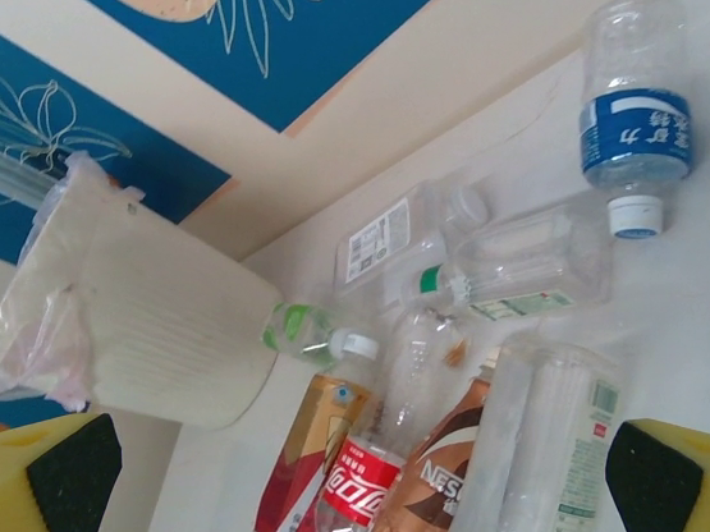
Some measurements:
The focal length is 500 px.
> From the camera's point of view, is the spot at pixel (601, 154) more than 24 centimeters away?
Yes
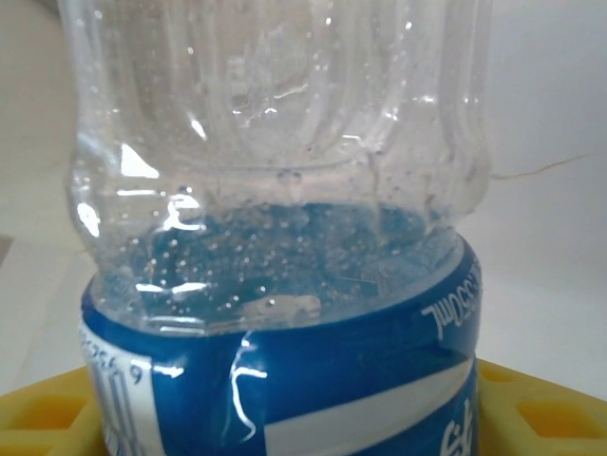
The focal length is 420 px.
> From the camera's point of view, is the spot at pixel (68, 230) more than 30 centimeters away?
Yes
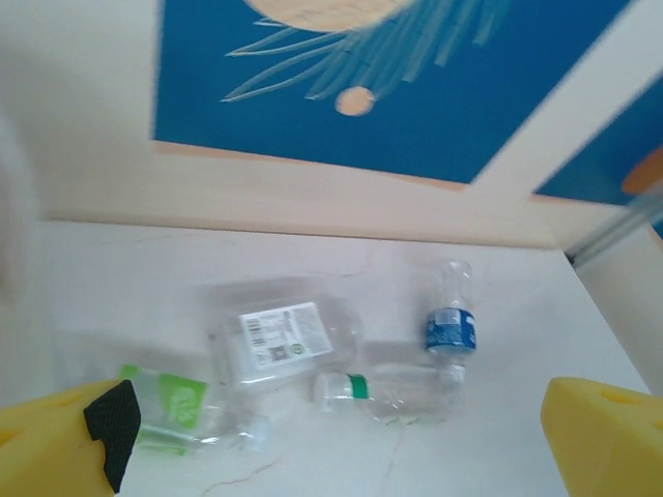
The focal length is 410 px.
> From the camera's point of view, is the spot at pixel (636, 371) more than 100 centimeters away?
No
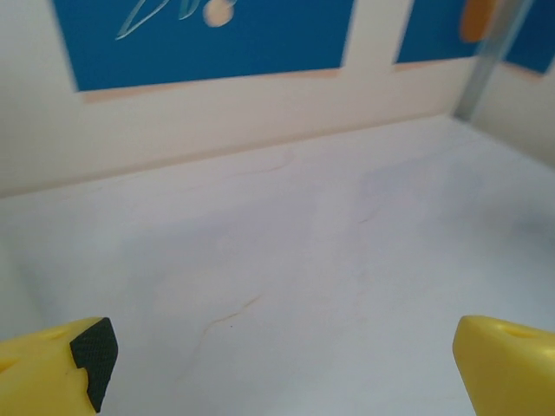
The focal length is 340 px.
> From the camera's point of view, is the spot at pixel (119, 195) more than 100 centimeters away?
No
